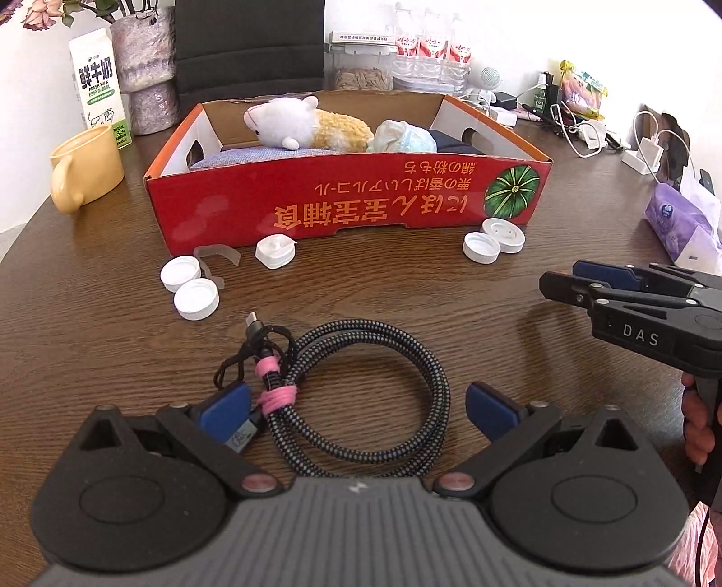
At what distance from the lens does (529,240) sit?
28.1 centimetres

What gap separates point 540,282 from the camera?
209mm

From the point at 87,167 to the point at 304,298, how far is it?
1.083 feet

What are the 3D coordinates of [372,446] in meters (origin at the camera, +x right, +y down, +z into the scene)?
(0.006, 0.069, 0.151)

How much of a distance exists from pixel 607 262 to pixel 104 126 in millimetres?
619

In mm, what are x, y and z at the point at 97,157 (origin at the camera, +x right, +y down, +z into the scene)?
(-310, -170, 281)

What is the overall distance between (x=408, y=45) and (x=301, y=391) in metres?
0.655

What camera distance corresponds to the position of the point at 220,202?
0.209 meters

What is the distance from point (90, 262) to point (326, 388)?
0.246 m

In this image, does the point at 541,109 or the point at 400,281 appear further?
the point at 541,109

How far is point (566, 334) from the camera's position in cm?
20.6

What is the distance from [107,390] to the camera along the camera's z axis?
155 millimetres

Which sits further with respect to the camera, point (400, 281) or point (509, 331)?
point (400, 281)

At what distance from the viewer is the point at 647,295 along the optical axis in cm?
12.9

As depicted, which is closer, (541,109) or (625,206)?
(625,206)

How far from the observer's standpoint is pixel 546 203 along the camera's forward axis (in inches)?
13.37

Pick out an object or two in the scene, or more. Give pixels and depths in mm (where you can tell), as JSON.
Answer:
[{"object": "white plush toy", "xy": [284, 122], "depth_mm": 251}, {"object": "wooden table", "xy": [90, 325], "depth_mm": 186}, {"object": "yellow mug", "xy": [86, 167], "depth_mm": 274}, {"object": "coiled braided cable", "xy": [361, 389]}, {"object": "red cardboard box", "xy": [343, 199], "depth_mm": 234}]

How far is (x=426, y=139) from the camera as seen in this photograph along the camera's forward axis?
0.250 meters
